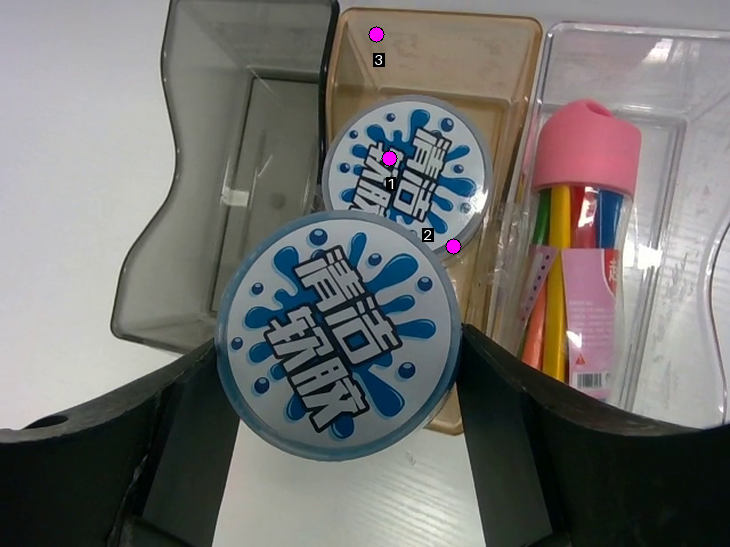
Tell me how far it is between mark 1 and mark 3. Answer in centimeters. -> 5.9 centimetres
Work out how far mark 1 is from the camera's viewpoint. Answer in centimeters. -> 17.1 centimetres
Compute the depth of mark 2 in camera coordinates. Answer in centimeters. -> 16.6 centimetres
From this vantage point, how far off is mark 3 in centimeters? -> 18.8 centimetres
